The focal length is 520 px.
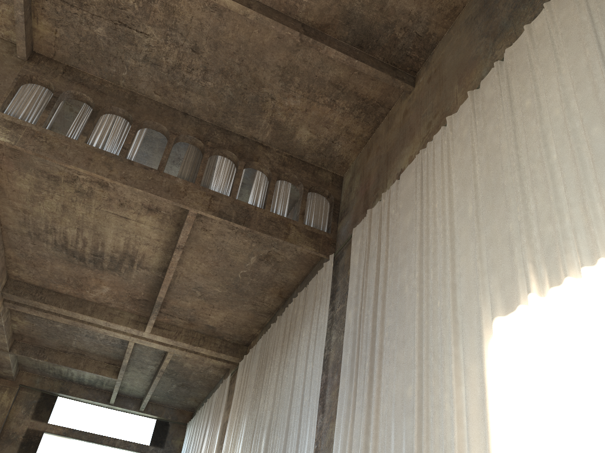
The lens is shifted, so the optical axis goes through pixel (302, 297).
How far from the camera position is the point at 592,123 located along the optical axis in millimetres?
5463

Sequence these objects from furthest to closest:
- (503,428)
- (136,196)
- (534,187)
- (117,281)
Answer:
(117,281), (136,196), (534,187), (503,428)

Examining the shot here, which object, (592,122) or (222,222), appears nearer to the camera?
(592,122)

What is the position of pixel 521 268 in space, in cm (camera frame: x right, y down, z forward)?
(247, -32, 586)

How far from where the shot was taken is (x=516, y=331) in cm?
561

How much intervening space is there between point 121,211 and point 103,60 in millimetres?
3472

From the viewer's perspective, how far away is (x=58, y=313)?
17.2 metres

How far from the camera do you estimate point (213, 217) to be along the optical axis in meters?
11.9

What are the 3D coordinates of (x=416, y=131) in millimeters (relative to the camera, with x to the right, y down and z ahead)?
(2261, -3280, 10320)

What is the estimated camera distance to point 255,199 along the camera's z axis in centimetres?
1302

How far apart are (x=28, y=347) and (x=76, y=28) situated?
1399 cm

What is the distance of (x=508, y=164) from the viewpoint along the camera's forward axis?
22.0 ft

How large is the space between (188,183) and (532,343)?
8844 millimetres

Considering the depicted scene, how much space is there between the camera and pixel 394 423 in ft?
24.0

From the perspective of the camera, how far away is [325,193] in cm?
1374

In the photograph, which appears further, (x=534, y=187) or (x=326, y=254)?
(x=326, y=254)

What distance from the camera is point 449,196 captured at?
7.87 meters

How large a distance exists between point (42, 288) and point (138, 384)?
8.02 meters

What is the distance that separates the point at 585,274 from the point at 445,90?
5952 millimetres

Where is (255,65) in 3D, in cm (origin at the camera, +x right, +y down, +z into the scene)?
(-105, -516, 1155)

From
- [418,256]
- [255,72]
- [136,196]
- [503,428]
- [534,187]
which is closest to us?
[503,428]

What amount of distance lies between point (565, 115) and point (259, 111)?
821 centimetres

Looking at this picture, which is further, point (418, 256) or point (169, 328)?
point (169, 328)
